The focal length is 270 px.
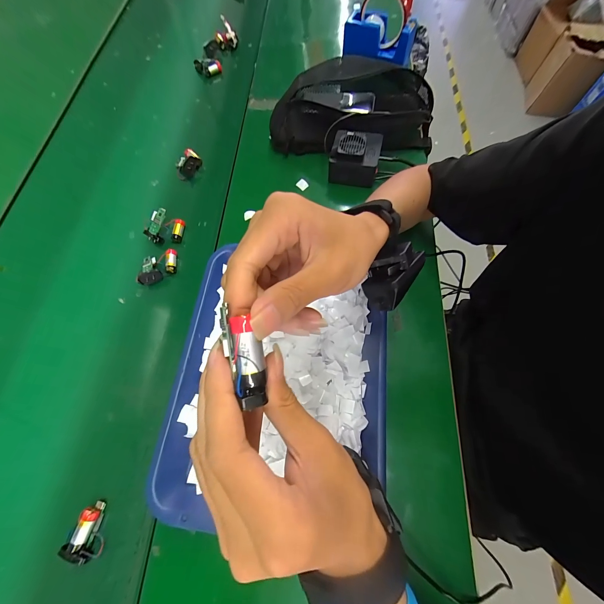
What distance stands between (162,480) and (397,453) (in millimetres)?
281

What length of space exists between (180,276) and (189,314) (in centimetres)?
6.6

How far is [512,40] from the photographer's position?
1.738 m

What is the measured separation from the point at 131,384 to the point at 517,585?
0.550m

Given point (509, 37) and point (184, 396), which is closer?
point (184, 396)

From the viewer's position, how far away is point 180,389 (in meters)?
0.318

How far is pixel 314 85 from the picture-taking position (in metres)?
0.446

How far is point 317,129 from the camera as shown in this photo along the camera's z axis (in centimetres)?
46.8

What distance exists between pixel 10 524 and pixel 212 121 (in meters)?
0.706

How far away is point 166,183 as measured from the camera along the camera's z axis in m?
0.490

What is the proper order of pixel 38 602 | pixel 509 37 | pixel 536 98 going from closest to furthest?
pixel 38 602 < pixel 536 98 < pixel 509 37

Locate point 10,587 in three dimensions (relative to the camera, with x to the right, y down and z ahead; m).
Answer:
(-0.309, 0.303, 0.281)

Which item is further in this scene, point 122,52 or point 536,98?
point 536,98

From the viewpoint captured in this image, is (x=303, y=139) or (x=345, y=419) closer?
(x=345, y=419)

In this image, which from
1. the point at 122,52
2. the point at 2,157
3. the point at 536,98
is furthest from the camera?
the point at 536,98

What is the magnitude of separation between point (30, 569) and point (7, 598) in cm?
2.7

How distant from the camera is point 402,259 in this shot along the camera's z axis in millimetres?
214

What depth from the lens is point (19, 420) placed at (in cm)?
34.7

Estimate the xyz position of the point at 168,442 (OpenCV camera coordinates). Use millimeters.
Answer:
(-154, 161, 306)

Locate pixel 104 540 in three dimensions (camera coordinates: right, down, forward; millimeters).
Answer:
(-223, 270, 300)

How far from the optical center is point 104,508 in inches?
12.22

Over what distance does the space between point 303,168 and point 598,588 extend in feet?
1.996

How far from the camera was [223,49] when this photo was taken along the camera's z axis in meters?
0.634
